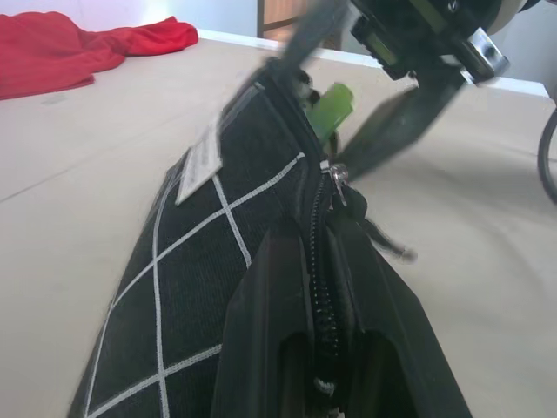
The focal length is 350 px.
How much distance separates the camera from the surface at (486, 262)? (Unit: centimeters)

I'd say 20.1 centimeters.

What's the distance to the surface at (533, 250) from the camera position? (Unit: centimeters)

Roughly 21.2 centimeters from the viewpoint.

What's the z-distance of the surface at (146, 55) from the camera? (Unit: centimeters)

I'd estimate 57.6 centimeters.

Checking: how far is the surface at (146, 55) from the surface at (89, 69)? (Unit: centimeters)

It comes to 12.3 centimeters.

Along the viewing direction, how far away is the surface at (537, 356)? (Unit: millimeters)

Approximately 154 millimeters.

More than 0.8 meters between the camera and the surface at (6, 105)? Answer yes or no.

No.

